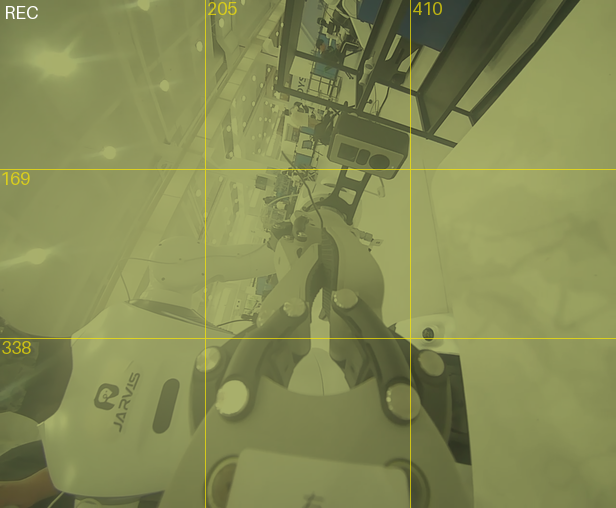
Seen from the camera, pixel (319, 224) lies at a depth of 21 cm.
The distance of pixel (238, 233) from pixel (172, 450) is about 561 cm.
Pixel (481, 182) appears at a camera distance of 36 cm.
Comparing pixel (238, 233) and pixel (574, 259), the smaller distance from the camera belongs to pixel (574, 259).
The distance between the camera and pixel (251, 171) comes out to 572 cm.
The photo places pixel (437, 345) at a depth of 75 cm.
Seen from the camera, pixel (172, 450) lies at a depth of 29 cm.
